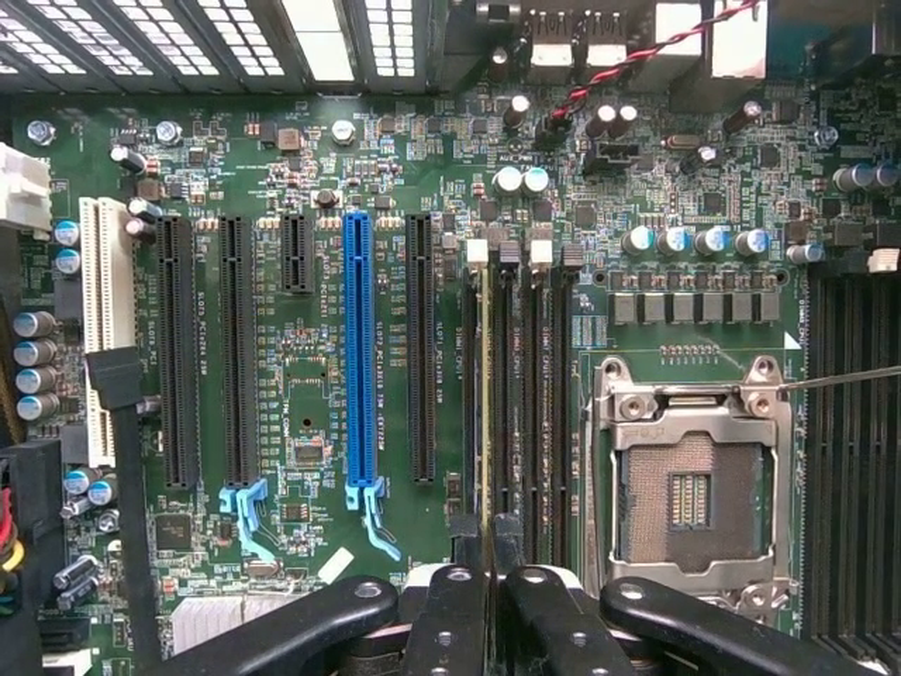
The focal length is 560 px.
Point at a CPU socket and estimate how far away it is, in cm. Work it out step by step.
Pixel: (693, 486)
Edges: (594, 492), (789, 487)
Span in pixels = √((789 - 594)² + (492 - 487)²) = 195 px
True span ≈ 7.2 cm
Depth = focal length × true span / span in pixels = 560 × 7.2 / 195 = 20.7 cm
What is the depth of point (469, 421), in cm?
19.4
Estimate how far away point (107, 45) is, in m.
0.155
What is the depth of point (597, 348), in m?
0.196
